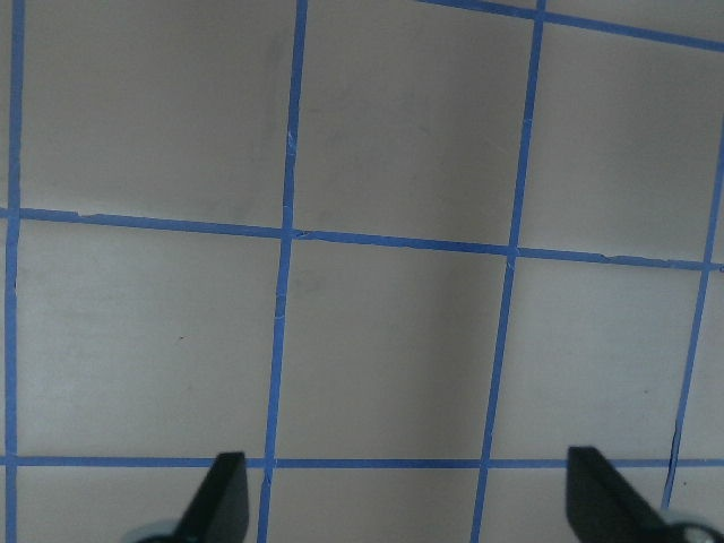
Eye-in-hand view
ok so pixel [391, 62] and pixel [655, 345], which one is further away from the camera in this shot Pixel [655, 345].
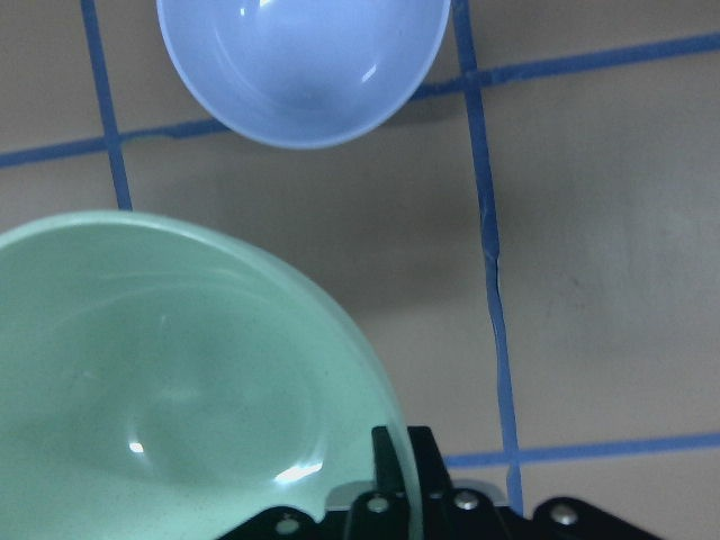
ok so pixel [32, 306] and pixel [57, 189], which one is further away from the camera in this shot Pixel [57, 189].
